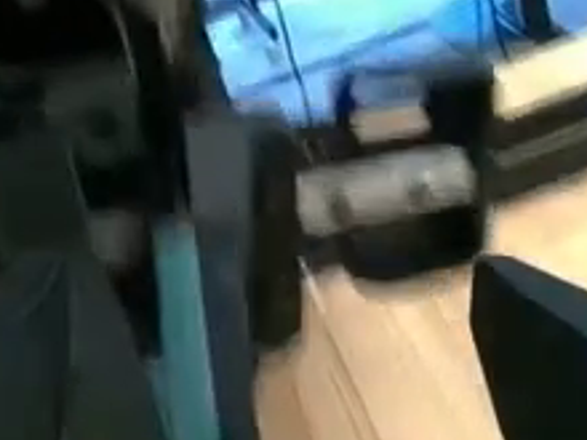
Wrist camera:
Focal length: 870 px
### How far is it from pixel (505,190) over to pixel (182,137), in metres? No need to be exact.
0.46 meters

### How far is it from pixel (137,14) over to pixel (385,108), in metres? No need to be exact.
0.06 meters

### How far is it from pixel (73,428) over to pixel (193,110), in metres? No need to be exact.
0.07 meters

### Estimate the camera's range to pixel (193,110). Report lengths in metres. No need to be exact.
0.17 meters

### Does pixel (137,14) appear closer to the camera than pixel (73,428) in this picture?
No

